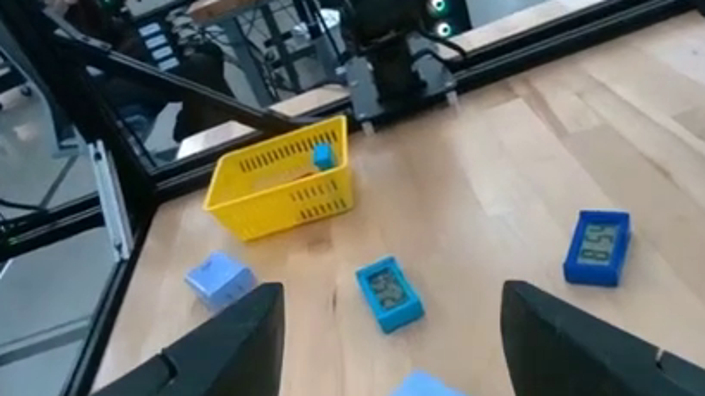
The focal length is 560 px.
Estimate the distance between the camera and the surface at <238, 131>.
Close to 79.9 centimetres.
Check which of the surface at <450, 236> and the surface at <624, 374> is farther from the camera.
The surface at <450, 236> lies farther out.
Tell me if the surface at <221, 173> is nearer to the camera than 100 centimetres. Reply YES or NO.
YES
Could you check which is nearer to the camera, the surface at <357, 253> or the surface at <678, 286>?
It's the surface at <678, 286>.
